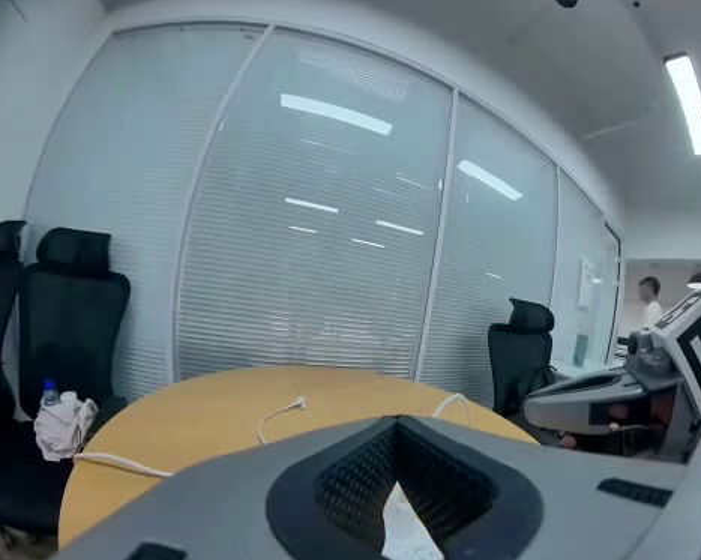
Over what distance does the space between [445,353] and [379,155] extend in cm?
100.4

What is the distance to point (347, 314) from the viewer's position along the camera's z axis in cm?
93.0

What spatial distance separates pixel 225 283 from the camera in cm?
83.3

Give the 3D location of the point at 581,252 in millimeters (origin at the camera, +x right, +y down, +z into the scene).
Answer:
(2022, -311, 1387)

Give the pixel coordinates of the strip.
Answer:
(407, 541)

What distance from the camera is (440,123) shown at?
1.046m

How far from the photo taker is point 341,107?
935mm

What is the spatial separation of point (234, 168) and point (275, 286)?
0.491 metres

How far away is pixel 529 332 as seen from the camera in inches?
35.99

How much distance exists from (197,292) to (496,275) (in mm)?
1429

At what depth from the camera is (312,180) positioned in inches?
35.76

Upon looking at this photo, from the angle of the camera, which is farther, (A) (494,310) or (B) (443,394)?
(A) (494,310)

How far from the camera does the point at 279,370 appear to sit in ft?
2.591

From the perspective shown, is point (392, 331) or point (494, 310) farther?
point (494, 310)

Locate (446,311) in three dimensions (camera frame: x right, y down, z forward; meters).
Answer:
(0.467, 0.151, 1.029)

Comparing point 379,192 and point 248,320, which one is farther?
point 379,192

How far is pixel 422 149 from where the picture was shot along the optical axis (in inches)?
40.08

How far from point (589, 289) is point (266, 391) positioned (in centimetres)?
265.1
